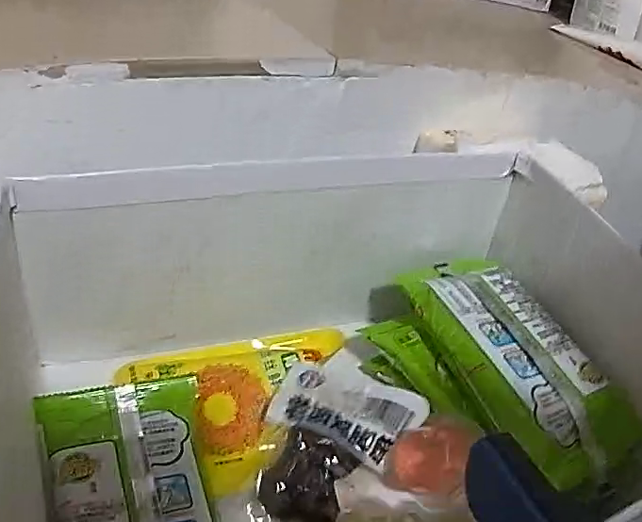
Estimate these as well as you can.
<question>Is the surface at (617, 374) nearer to the camera than the surface at (453, 31), or the other way round?</question>
<answer>the surface at (617, 374)</answer>
<question>Is the surface at (193, 403) nearer to the camera than the surface at (65, 45), or the other way round?</question>
<answer>the surface at (193, 403)</answer>
<question>Is the surface at (253, 493) nearer to the camera than the surface at (111, 349), or the other way round?</question>
<answer>the surface at (253, 493)</answer>
<question>Tell me how far into the scene the surface at (211, 377) sits, measured from the camera. Answer in mm.</question>
<answer>282 mm</answer>
<question>Give an estimate of the distance between the surface at (617, 374) and the surface at (211, 377). Answer in mm.</question>
<answer>213 mm</answer>
